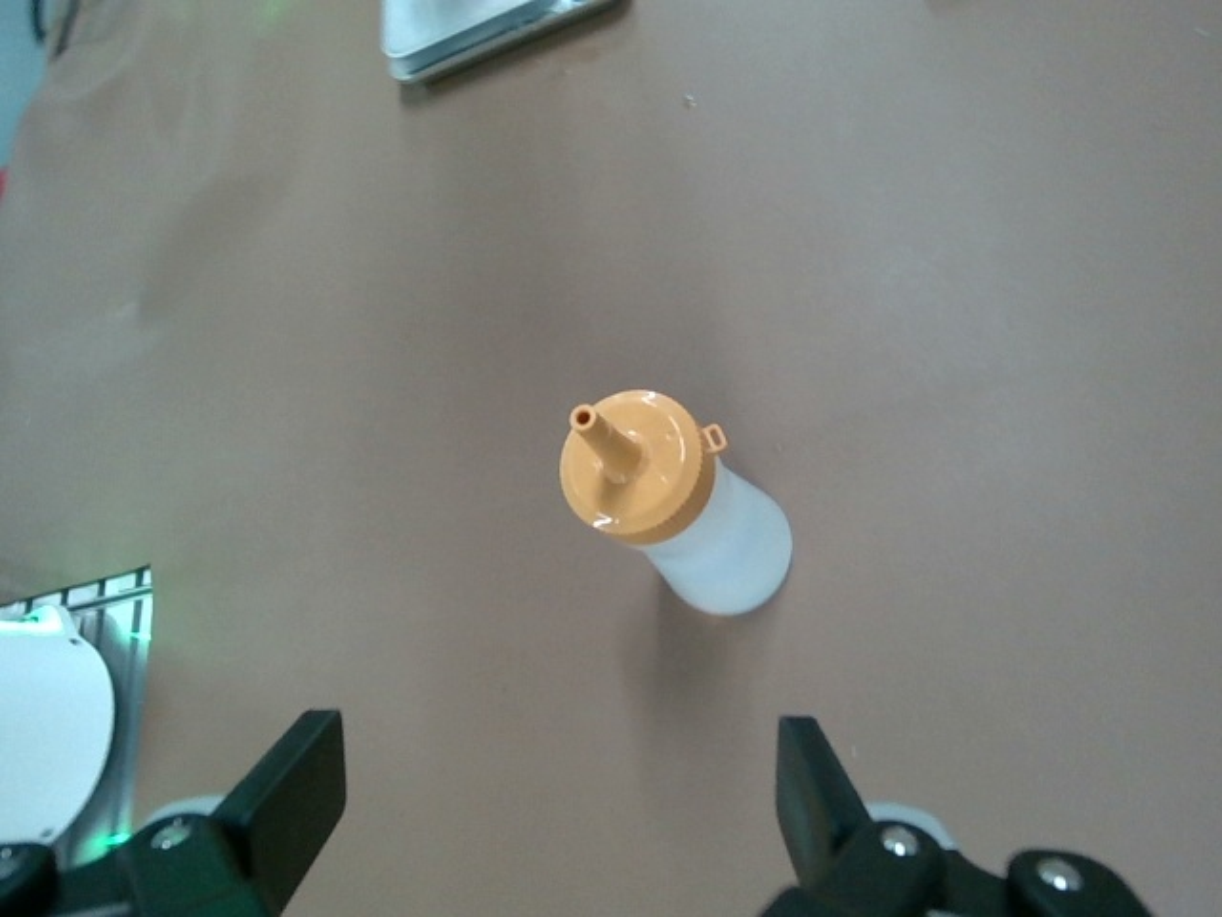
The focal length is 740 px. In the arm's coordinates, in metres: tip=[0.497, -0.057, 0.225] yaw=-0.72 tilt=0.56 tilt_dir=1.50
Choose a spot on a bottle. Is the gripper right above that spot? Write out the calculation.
Bottle: at (646, 478)
Where the gripper would land: (754, 713)
Offset right in the image: about -0.001 m
Offset up in the image: about 0.077 m
Image right, in the arm's axes = (cos(yaw), sin(yaw)) = (cos(-0.72), sin(-0.72)) = (0.752, -0.659)
Image up, in the arm's axes = (-sin(yaw), cos(yaw)) = (0.659, 0.752)
Move = offset right * image right + offset up * image up = -0.001 * (0.752, -0.659) + 0.077 * (0.659, 0.752) = (0.050, 0.059) m
Goal = tip + move = (0.497, -0.057) + (0.050, 0.059) = (0.547, 0.002) m
Distance to move = sqrt(0.050^2 + 0.059^2) = 0.077 m
Lined up (within 0.02 m)? 0.077 >= 0.02, so no
